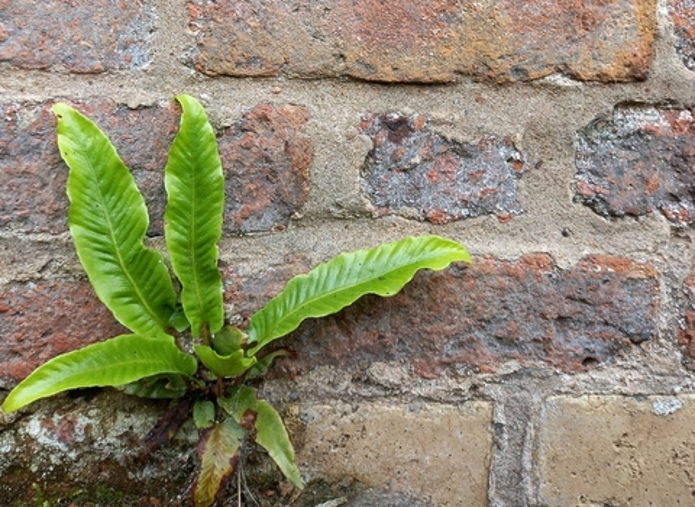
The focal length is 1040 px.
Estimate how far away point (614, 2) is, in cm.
53.4
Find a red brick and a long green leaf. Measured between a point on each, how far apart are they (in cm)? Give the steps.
Red brick: at (493, 317), depth: about 53.3 cm
Long green leaf: at (196, 218), depth: about 50.1 cm
Difference in the image plane: about 15.6 cm
Depth difference = 53.3 - 50.1 = 3.2 cm
Distance = sqrt(difference in the image plane^2 + depth difference^2) = sqrt(15.6^2 + 3.2^2) = 15.9 cm
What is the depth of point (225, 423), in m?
0.502
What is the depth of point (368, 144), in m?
0.531
